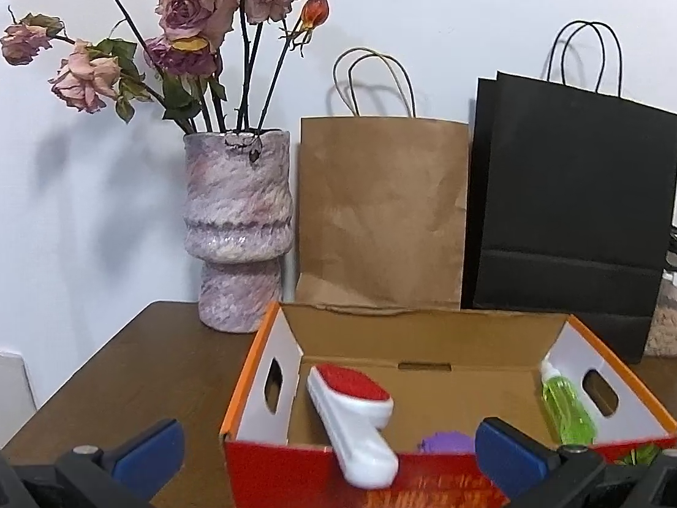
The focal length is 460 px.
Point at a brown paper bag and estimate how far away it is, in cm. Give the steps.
Position in the image: (382, 186)
Opposite edges: (298, 175), (467, 179)
Span in the image = √((467 - 298)² + (179 - 175)²) = 169 px
Real span ≈ 21.0 cm
Distance from the camera = focal length · real span / span in the image = 460 · 21.0 / 169 = 57.2 cm
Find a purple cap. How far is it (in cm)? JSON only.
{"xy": [447, 437], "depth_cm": 35.2}
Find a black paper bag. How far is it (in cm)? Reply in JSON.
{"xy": [573, 172], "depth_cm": 45.4}
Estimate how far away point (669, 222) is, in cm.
44.8
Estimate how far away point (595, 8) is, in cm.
45.9
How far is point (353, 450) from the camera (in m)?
0.220
